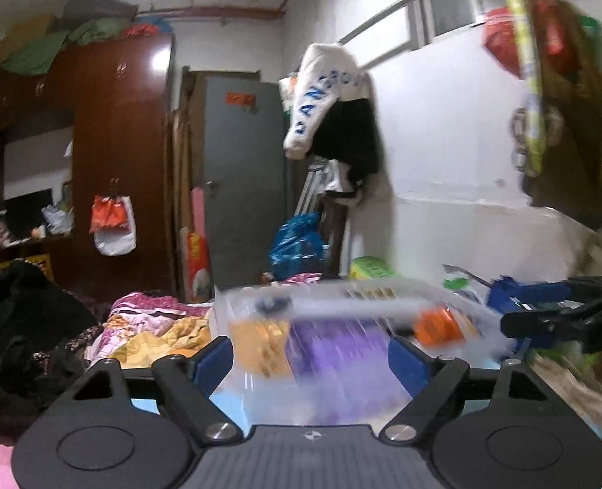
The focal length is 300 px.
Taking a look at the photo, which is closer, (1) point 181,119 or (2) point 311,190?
(2) point 311,190

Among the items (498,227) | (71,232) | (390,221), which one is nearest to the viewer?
(498,227)

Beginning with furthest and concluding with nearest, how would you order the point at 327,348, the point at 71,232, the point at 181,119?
the point at 181,119 > the point at 71,232 > the point at 327,348

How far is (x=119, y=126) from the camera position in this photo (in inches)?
72.93

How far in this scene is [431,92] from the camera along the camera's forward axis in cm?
102.4

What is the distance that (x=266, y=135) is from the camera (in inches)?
100.75

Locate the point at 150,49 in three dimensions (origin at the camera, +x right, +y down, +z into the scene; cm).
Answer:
(-116.5, -154.3, 179.4)

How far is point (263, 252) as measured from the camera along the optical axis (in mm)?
2732

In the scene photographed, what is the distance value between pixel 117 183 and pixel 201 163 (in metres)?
0.75

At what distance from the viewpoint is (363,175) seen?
1.42 metres

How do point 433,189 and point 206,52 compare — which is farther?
point 206,52

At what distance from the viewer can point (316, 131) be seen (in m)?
1.24

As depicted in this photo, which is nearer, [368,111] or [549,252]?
[549,252]

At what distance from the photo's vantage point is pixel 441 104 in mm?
985

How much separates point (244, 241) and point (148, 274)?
0.89 metres

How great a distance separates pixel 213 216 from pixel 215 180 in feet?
1.00

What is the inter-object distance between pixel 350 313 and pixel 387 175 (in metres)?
1.18

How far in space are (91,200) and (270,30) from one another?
7.543 feet

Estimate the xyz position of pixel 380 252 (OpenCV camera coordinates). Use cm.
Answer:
(38.1, 3.7, 143.2)

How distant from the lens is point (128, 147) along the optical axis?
6.273ft

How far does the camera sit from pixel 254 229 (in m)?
2.67

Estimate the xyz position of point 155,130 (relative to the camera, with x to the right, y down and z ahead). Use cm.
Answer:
(-107.0, -86.6, 196.5)

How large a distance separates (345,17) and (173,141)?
1.66 m
